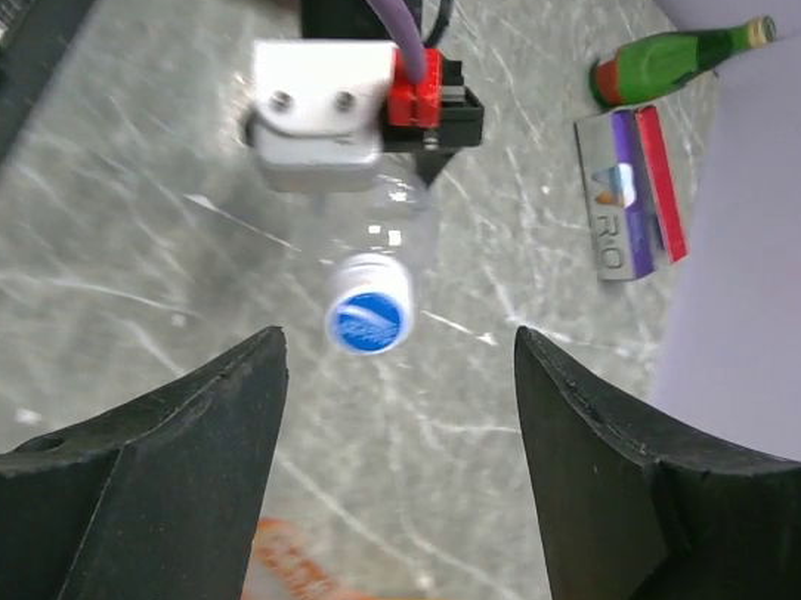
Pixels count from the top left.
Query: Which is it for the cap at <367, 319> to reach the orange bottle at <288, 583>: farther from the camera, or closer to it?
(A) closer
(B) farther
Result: (B) farther
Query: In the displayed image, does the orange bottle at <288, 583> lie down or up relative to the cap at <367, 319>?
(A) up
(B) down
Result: (B) down
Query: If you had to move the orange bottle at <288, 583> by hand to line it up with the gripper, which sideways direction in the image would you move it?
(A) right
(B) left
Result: (A) right
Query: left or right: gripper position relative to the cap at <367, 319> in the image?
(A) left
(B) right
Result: (B) right
